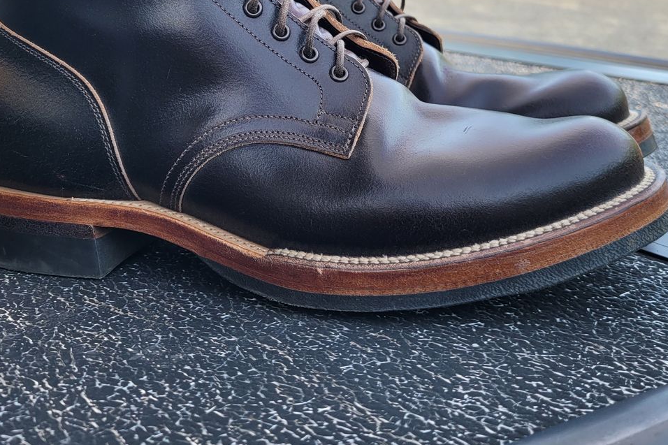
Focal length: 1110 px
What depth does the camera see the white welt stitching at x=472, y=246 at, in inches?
That's 17.2 inches.

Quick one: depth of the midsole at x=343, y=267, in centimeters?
Roughly 44.1 centimeters from the viewpoint.

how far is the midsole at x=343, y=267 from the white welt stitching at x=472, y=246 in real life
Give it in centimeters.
About 5.2 centimeters apart.

